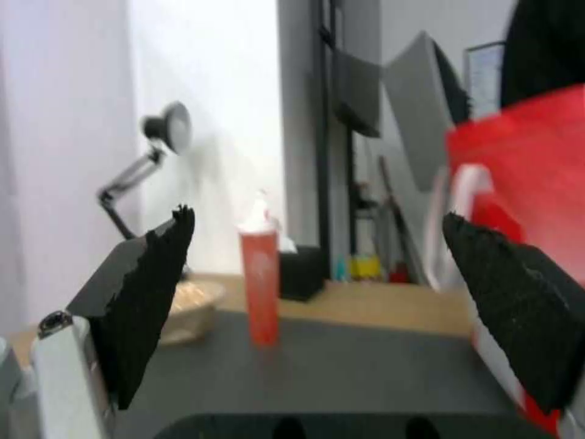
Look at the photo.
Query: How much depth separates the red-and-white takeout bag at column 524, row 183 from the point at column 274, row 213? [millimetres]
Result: 715
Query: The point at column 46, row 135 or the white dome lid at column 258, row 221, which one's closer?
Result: white dome lid at column 258, row 221
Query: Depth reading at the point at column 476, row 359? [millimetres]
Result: 496
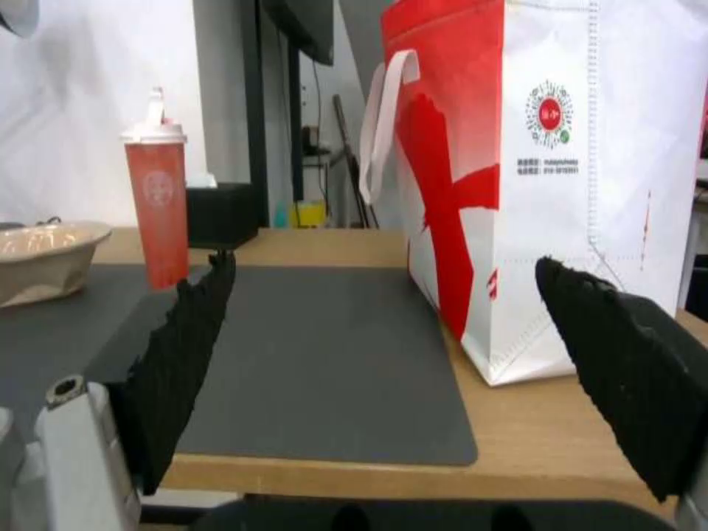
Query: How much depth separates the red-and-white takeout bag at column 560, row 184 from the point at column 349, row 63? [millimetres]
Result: 2591
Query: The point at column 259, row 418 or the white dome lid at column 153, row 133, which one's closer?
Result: point at column 259, row 418
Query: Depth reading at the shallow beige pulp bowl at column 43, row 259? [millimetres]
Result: 495
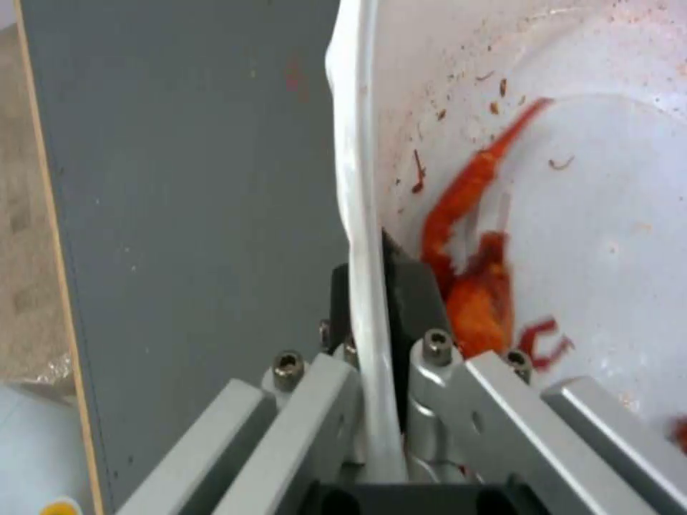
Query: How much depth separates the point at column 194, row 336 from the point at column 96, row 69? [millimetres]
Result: 30
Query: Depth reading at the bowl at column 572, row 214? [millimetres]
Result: 160
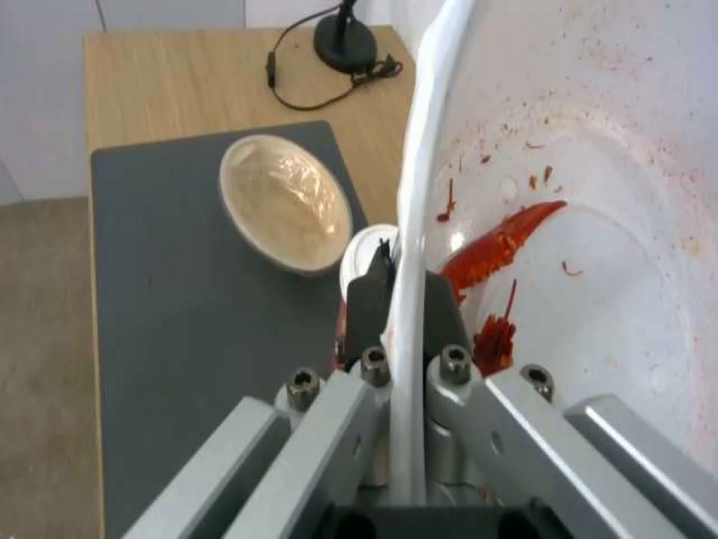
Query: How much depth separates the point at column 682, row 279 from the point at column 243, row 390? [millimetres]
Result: 286
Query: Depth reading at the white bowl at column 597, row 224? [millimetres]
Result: 171
